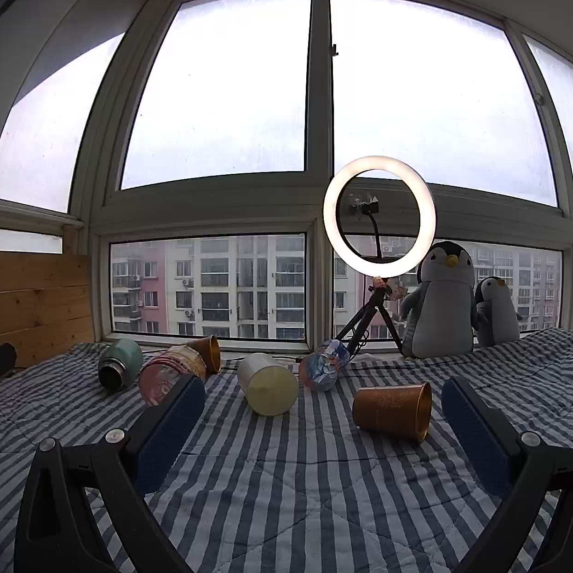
**checking depth order, the cream cup at pixel (268, 391) or the crumpled plastic bottle at pixel (324, 369) nearer the camera?**
the cream cup

**Between the tripod at pixel (372, 308) and the brown paper cup at pixel (392, 411), what's closest to the camera?**
the brown paper cup

**Do you know how wide the crumpled plastic bottle at pixel (324, 369) is?**
0.058 metres

